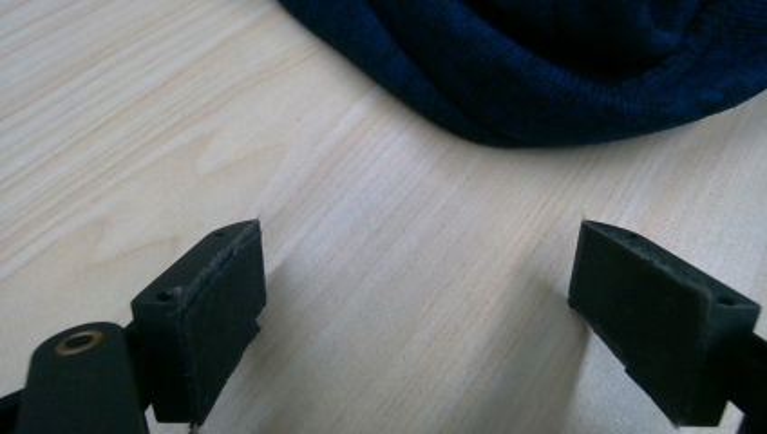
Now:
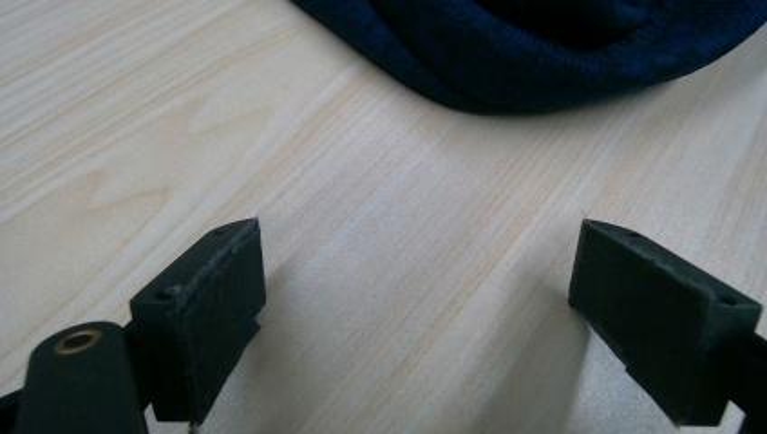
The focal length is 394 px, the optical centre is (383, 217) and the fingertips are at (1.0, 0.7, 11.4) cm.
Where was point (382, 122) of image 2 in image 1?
[403, 156]
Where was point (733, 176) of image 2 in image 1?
out of view
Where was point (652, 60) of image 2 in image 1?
[697, 97]
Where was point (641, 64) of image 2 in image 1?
[686, 102]
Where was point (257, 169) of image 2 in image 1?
[272, 213]
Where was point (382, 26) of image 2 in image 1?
[402, 55]
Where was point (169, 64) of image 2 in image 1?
[173, 95]
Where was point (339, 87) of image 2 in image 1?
[355, 120]
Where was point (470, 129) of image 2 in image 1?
[497, 165]
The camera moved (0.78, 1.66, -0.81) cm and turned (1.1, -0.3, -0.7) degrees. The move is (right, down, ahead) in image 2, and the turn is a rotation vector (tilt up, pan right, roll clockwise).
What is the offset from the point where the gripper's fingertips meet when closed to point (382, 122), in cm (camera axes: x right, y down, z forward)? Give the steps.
Same point in image 1: (403, 156)
Lens distortion: small
With the camera's turn undone = (403, 156) rotated by (-1.1, 0.3, 0.7) degrees = (406, 164)
Parallax in y = 164 − 122 = 42 px
Pixels from centre = 164 − 217 = -53 px
Depth = (focal length × move down − pixels from centre × move ahead) ÷ parallax = (394 × 1.66 − (-53) × (-0.81)) ÷ 42 = (654.04 − 42.93) ÷ 42 = 611.11 ÷ 42 = 14.6 cm
Right of the camera = (x − centre x) × depth ÷ focal length = (382 − 383) × 14.6 ÷ 394 = 0.0 cm
Down from the camera = (y − centre y) × depth ÷ focal length = (122 − 217) × 14.6 ÷ 394 = -3.5 cm
Offset = (right, down, depth) − fingertips = (0.0, -3.5, 14.6) − (1.0, 0.7, 11.4) = (-1.0, -4.2, 3.2) cm
Would closing now pinch that exact spot? no
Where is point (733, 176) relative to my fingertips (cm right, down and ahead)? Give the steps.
Same point in image 1: out of view, so can't triangulate
Estimated depth ≈ 12.9 cm
Right of the camera ≈ 11.6 cm
Down from the camera ≈ -1.4 cm
Offset = (right, down, depth) − fingertips = (11.6, -1.4, 12.9) − (1.0, 0.7, 11.4) = (10.6, -2.1, 1.5) cm
Would closing now pinch that exact spot? no
